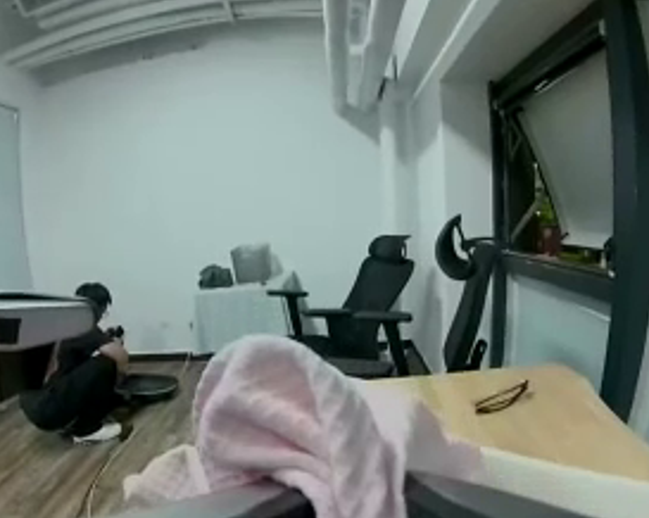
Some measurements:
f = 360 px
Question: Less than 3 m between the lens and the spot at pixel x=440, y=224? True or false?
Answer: true

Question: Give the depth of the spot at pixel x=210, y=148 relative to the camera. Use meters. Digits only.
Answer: 2.88

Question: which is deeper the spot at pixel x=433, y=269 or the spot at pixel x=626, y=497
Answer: spot at pixel x=433, y=269

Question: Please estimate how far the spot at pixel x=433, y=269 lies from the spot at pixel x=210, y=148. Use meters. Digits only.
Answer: 2.02

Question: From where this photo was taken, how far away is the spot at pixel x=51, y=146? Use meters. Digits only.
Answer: 2.88

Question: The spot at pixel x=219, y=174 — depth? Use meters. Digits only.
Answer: 2.90

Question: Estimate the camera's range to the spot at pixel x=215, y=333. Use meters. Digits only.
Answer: 2.42

